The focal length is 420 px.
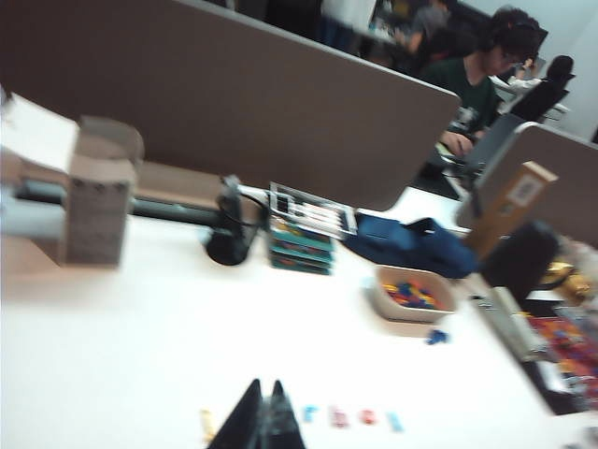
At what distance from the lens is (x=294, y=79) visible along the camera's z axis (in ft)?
2.541

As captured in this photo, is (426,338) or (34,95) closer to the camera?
(34,95)

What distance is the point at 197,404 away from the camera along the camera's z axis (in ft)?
1.719

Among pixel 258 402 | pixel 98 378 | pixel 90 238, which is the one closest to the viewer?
pixel 258 402

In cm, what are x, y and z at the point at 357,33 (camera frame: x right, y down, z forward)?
(39.0, -148.8, 329.4)

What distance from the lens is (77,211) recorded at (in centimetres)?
54.8

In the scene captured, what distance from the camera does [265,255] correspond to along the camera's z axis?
795 mm

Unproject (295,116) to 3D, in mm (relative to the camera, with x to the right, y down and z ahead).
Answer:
(-22, -213, 826)

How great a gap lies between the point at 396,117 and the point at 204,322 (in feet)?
1.860

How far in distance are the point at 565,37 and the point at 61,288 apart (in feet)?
16.649

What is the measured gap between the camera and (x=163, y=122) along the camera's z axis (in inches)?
30.17

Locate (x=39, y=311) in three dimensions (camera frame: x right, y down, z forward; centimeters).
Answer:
(-33.7, 10.8, 53.8)

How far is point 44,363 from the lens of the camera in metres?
0.490

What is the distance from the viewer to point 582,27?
4147 mm

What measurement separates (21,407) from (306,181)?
25.51 inches

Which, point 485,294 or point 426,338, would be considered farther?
point 485,294

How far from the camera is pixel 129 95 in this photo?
0.720 m

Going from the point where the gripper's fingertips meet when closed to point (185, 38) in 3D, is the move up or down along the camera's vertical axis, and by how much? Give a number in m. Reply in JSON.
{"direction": "up", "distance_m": 0.337}

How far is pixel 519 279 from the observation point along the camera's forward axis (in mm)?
1004

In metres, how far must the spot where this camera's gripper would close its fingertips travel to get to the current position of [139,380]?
0.491

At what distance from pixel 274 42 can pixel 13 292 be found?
539mm

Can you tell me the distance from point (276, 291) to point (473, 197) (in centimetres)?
57.9

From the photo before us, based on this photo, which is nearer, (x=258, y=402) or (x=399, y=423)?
(x=258, y=402)

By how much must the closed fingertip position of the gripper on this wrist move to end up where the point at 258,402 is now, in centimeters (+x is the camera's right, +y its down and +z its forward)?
(-0.1, -0.1, -0.6)

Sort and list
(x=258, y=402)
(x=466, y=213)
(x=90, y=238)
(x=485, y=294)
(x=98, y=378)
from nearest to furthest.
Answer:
(x=258, y=402)
(x=98, y=378)
(x=90, y=238)
(x=485, y=294)
(x=466, y=213)

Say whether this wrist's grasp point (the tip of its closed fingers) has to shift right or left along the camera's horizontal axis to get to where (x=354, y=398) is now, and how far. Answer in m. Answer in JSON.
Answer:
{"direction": "right", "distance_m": 0.079}

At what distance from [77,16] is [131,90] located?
12.8 centimetres
